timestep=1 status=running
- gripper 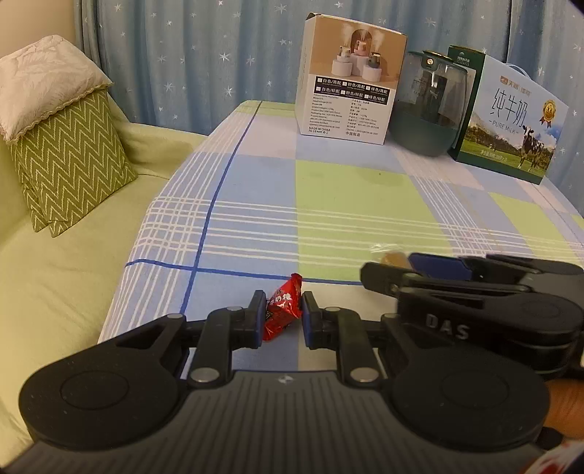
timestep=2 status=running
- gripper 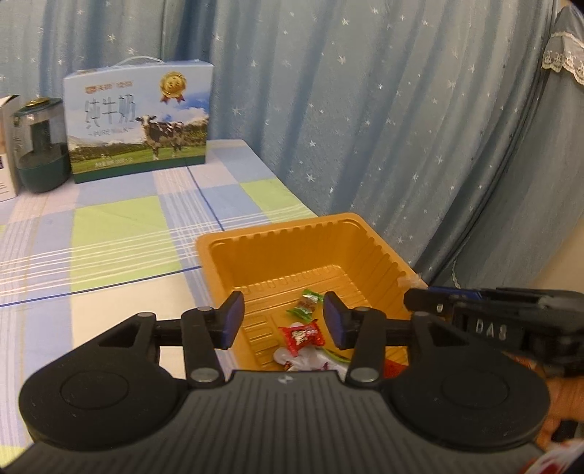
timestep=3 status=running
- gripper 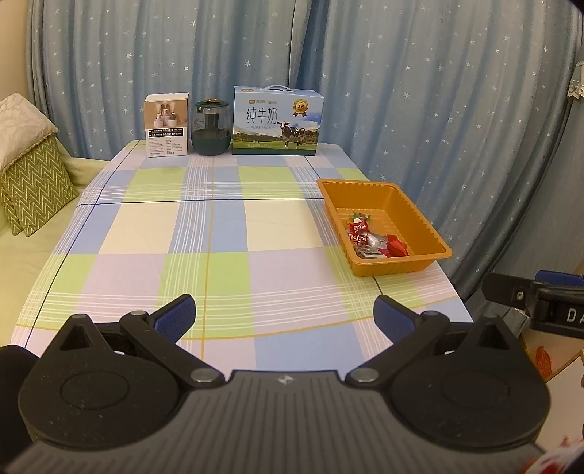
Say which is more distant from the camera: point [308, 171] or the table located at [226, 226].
Point [308, 171].
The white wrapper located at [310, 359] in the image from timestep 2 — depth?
22.7 centimeters.
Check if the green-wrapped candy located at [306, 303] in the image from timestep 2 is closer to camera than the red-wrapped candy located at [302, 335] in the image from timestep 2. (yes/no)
No.
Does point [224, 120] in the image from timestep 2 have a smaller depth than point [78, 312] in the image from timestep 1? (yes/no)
No.
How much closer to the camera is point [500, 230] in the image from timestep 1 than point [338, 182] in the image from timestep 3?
35.3 centimeters.
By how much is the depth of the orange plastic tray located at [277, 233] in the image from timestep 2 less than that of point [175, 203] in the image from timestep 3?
27.9 centimeters.
